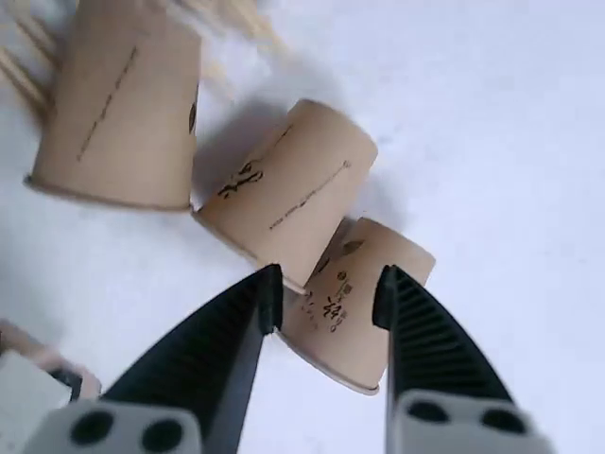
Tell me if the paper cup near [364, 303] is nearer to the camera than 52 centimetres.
Yes
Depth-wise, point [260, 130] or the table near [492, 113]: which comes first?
Point [260, 130]
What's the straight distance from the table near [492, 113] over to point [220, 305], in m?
Approx. 0.255 metres
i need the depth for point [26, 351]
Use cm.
Approx. 24.0 centimetres
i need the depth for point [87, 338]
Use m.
Approx. 0.259 metres
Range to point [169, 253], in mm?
Approx. 260 millimetres
